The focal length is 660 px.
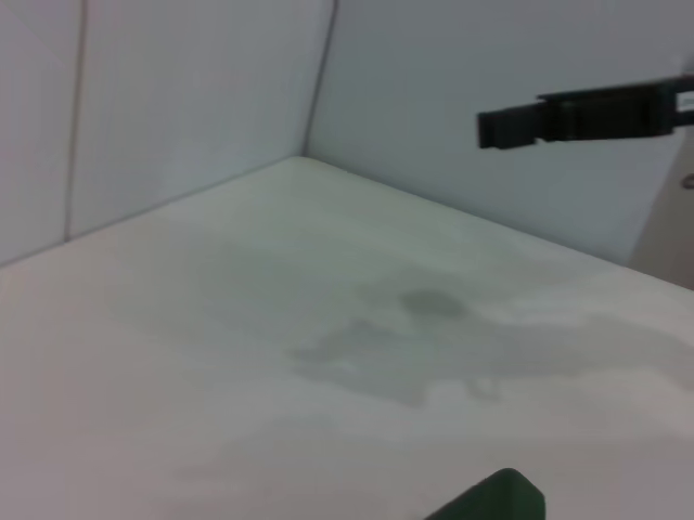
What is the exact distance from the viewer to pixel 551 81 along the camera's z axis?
84.0cm

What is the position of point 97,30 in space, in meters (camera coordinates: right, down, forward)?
(-0.185, -0.178, 0.509)

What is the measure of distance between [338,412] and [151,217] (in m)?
0.313

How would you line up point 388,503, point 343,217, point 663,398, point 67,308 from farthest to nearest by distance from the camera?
point 343,217 → point 663,398 → point 67,308 → point 388,503

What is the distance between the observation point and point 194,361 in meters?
0.478

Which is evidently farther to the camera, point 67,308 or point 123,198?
point 123,198

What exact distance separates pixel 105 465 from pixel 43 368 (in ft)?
0.308

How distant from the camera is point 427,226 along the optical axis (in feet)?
2.799

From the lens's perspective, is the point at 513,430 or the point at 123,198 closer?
the point at 513,430

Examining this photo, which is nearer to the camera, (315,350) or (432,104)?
(315,350)

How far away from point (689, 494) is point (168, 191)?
21.20 inches

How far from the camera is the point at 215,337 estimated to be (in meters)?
0.511

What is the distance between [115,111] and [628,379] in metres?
0.521

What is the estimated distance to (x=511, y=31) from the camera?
2.738ft

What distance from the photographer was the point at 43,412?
0.398 metres

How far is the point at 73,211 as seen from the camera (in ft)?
1.873

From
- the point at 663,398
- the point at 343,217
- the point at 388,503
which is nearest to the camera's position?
the point at 388,503

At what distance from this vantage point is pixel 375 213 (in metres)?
0.846

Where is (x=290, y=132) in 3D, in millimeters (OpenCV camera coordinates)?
(-69, -182, 919)

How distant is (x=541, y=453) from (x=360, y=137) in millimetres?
574

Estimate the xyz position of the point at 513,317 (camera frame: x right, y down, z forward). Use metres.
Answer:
(0.177, 0.056, 0.677)

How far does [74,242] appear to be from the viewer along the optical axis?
583 mm
